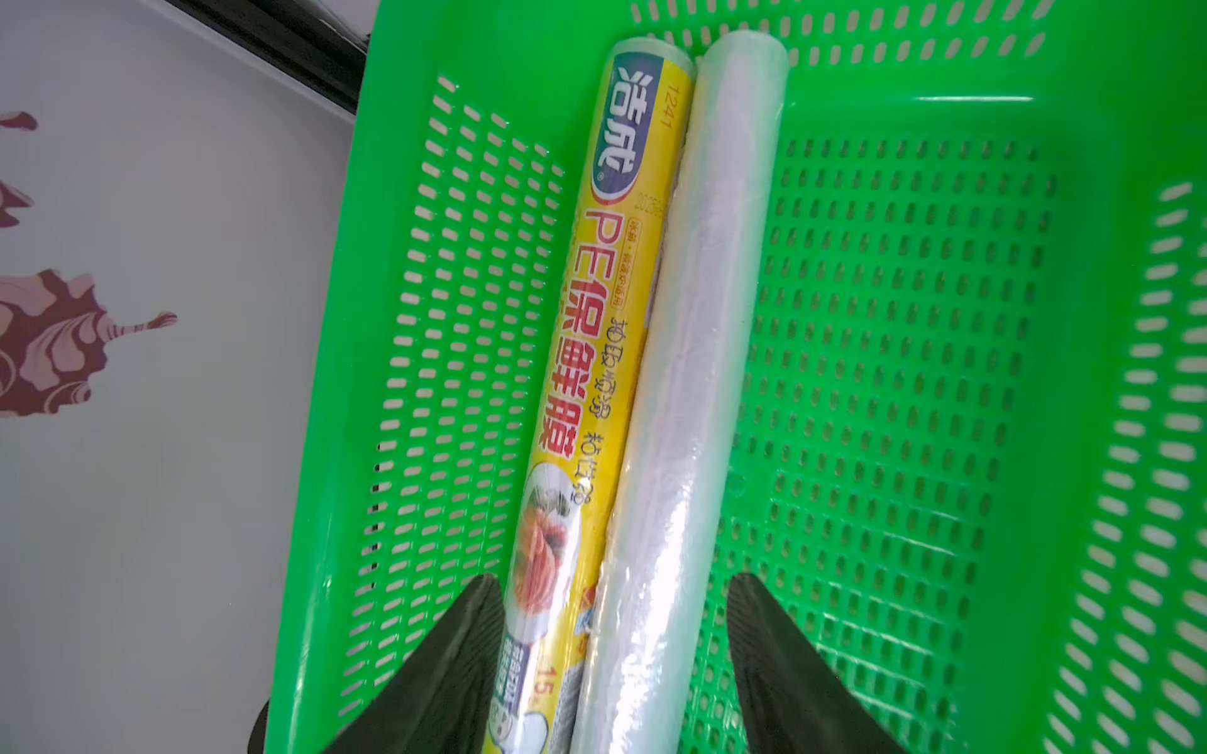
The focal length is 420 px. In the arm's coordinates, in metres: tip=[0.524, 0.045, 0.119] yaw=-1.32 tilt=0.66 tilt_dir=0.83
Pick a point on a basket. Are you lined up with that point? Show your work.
Basket: pixel (915, 327)
Where the gripper would land if lowered straight down: (672, 527)
Offset right in the picture ~ 0.083 m
Offset up in the picture ~ 0.065 m
Picture right, in the arm's axes = (cos(yaw), sin(yaw)) = (cos(-1.32), sin(-1.32)) = (0.248, -0.969)
Picture up, in the arm's axes = (-sin(yaw), cos(yaw)) = (0.969, 0.248)
Move = offset right * picture right + offset up * picture up = 0.083 * (0.248, -0.969) + 0.065 * (0.969, 0.248) = (0.084, -0.064) m
Goal = tip + move = (0.524, 0.045) + (0.084, -0.064) = (0.608, -0.019) m
Length of the move = sqrt(0.084**2 + (-0.064)**2) = 0.106 m
Lined up (within 0.02 m)? 0.106 >= 0.02, so no
